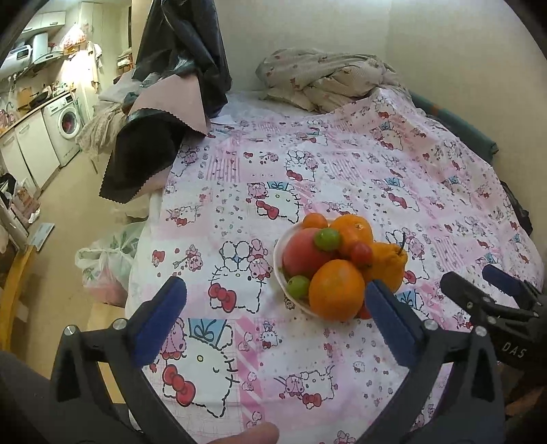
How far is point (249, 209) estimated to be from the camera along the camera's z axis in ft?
1.366

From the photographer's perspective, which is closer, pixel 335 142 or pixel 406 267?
pixel 406 267

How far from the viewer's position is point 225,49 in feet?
3.578

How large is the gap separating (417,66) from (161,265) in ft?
6.171

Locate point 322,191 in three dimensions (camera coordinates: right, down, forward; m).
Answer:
(0.115, -0.066, 0.491)

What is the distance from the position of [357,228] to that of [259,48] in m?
1.509

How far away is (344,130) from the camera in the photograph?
787mm

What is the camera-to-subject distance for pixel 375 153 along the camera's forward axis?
25.23 inches

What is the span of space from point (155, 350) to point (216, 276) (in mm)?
246

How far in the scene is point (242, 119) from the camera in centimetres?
81.6

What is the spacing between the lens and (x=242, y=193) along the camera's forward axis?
451mm

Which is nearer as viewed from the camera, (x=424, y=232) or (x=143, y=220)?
(x=424, y=232)

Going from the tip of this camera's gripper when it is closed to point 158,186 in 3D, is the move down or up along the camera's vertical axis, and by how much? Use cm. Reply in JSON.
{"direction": "up", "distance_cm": 10.7}

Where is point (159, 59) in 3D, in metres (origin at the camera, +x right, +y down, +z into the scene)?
(-0.545, -0.753, 0.671)

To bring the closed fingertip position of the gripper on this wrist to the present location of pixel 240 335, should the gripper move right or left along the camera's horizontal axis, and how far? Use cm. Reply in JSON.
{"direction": "left", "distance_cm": 4.4}

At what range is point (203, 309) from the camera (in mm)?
256

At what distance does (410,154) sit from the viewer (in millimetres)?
656

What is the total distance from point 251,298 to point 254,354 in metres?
0.080

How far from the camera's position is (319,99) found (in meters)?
0.909

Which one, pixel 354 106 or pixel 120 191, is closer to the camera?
pixel 120 191

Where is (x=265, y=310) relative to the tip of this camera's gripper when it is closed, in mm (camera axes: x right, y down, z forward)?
(-13, 92, 139)

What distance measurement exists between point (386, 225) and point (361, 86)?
721mm

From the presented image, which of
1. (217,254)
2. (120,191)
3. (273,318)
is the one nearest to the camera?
(273,318)

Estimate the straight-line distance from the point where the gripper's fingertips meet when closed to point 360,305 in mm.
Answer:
155

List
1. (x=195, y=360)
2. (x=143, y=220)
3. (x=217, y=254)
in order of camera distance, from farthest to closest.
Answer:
(x=143, y=220), (x=217, y=254), (x=195, y=360)

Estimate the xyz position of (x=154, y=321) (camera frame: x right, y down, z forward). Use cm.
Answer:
(-5.1, 4.4, 7.1)

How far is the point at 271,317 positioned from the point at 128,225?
0.663 metres
